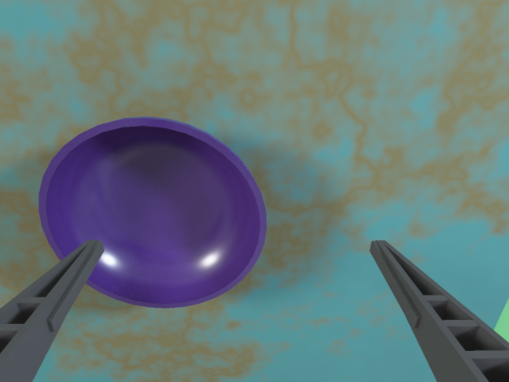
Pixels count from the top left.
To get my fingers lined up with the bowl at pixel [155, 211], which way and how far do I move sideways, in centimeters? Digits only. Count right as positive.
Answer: -4.3
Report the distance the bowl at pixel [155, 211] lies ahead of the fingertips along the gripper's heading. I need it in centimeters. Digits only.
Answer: 6.3
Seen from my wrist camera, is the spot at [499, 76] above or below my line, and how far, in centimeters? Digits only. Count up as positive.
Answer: 4.2
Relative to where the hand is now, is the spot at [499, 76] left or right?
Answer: right
